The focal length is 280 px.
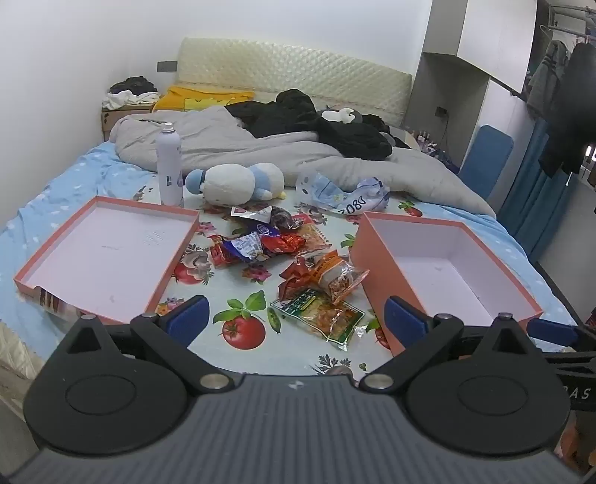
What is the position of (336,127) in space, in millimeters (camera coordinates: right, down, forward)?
(178, -480, 1185)

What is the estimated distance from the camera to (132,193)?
27.48 inches

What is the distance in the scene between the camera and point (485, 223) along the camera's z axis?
3.103ft

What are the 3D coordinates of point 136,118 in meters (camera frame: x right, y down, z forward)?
(-0.760, -0.542, 1.070)

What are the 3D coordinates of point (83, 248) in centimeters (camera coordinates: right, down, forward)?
(-46.7, 3.3, 47.7)

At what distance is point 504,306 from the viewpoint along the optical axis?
0.477 metres

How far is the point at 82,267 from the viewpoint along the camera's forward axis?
434 millimetres

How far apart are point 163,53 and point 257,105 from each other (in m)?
1.261

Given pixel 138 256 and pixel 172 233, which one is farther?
pixel 172 233

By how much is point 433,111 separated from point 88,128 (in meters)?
2.696

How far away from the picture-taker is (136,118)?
107.4 cm

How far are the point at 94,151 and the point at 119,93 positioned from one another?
0.932 metres

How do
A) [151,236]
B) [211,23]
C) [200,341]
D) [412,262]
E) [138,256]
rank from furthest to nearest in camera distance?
1. [211,23]
2. [412,262]
3. [151,236]
4. [138,256]
5. [200,341]

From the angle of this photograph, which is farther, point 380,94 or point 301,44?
point 380,94

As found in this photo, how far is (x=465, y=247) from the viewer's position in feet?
2.066

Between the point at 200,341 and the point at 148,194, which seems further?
the point at 148,194

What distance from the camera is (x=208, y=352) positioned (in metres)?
0.373

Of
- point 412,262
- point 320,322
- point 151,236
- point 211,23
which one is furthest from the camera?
point 211,23

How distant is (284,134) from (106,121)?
1489 mm

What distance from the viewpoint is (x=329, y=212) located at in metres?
0.798

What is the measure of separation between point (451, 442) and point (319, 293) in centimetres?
48.2

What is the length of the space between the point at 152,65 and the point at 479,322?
2560 mm

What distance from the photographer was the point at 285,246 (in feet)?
1.959
